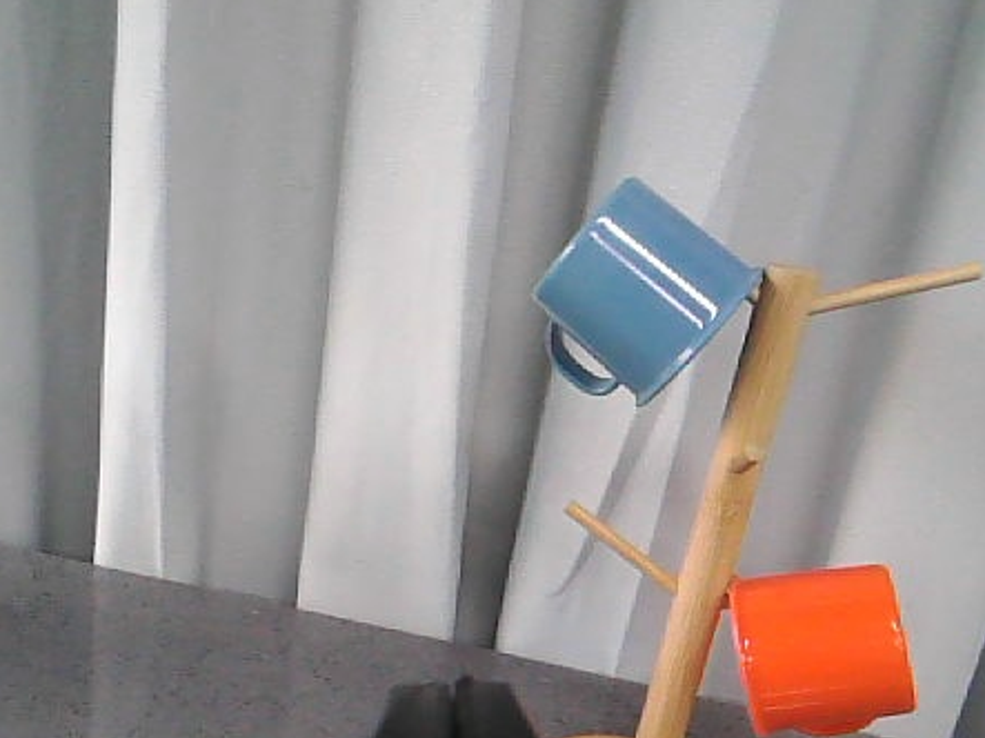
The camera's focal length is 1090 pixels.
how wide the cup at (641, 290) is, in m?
The cup at (641, 290): about 0.066 m.
